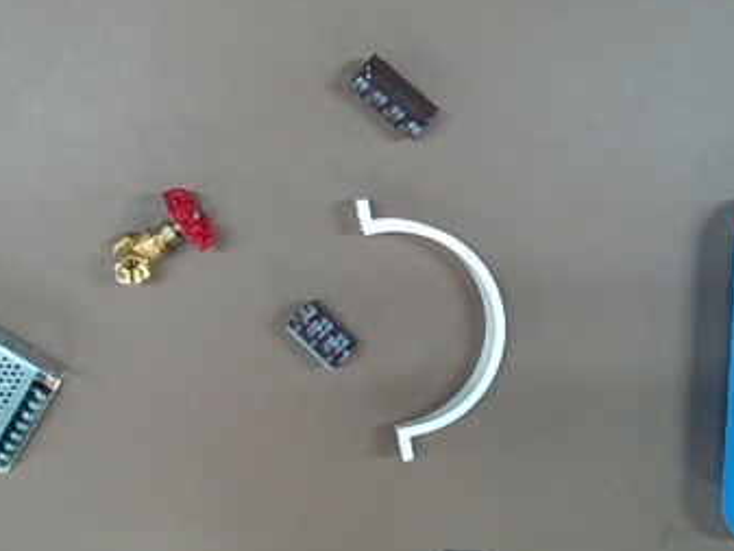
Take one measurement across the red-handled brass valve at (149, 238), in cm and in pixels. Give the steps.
Real size ~ 7.3 cm
Opposite edges: (114, 256), (202, 212)
Size in pixels = sqrt((202 - 114)**2 + (256 - 212)**2) = 98 px
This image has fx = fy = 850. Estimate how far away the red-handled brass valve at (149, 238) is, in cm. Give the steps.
Depth = focal length * real size / size in pixels = 850 * 7.3 / 98 = 63.3 cm
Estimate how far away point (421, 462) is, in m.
0.656
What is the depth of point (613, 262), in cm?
63.6
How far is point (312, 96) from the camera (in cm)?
62.4
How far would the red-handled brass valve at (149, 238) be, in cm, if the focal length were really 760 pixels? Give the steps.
Depth = focal length * real size / size in pixels = 760 * 7.3 / 98 = 56.6 cm
